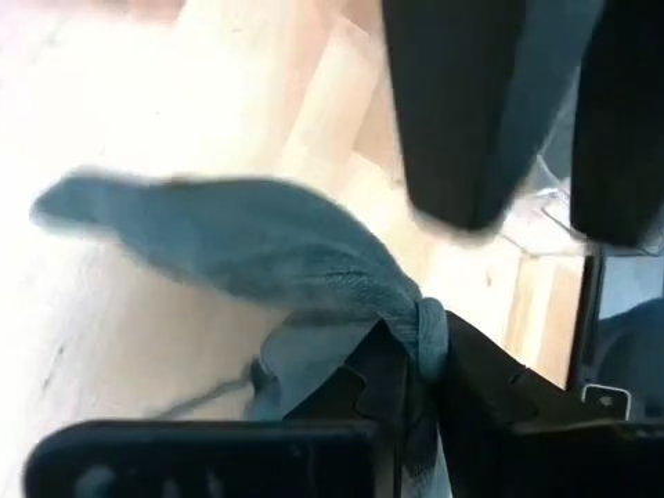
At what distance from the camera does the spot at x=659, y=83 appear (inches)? Approximately 2.7in
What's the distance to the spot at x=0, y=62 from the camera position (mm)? Approximately 259mm
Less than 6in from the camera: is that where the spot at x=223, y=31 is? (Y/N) N
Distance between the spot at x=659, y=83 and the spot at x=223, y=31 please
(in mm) Approximately 305mm
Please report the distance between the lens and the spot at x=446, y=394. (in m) Approximately 0.078m
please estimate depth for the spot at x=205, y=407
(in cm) Approximately 27.6cm
